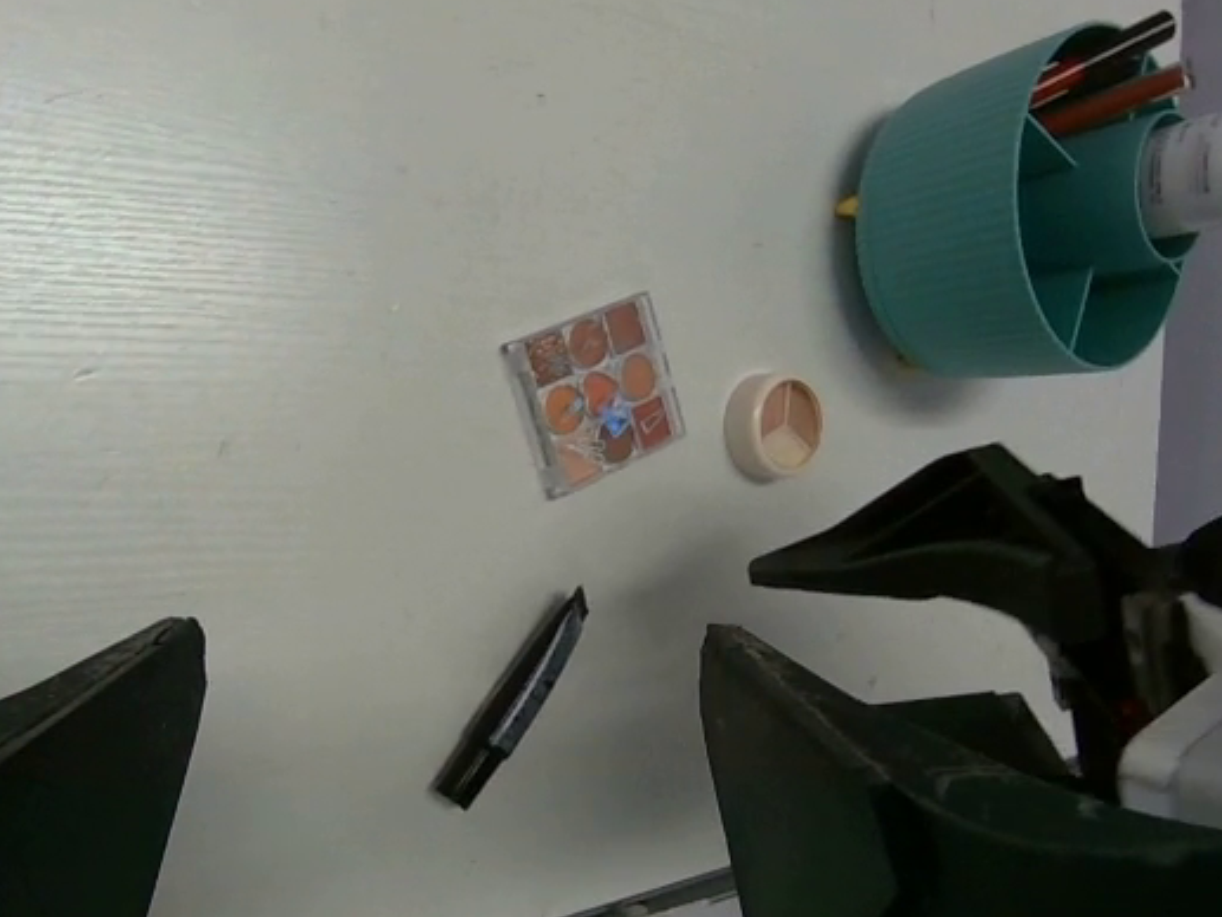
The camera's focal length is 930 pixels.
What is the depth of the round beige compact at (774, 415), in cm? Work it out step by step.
Actual size ≈ 4.7 cm
Endpoints: (774, 374), (774, 478)
Apparent size = 478 - 374 = 104 px
Distance from the camera = focal length × actual size / apparent size = 930 × 4.7 / 104 = 42.0 cm
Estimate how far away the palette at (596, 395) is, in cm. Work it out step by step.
Actual size ≈ 6.5 cm
Endpoints: (571, 320), (621, 467)
Apparent size = √((621 - 571)² + (467 - 320)²) = 155 px
Distance from the camera = focal length × actual size / apparent size = 930 × 6.5 / 155 = 39.0 cm
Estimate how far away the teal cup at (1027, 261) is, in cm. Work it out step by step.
Actual size ≈ 13.6 cm
Endpoints: (1000, 57), (1043, 373)
Apparent size = √((1043 - 1000)² + (373 - 57)²) = 319 px
Distance from the camera = focal length × actual size / apparent size = 930 × 13.6 / 319 = 39.6 cm
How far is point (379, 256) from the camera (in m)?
0.34
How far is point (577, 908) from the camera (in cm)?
40.5
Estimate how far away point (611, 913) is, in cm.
41.5
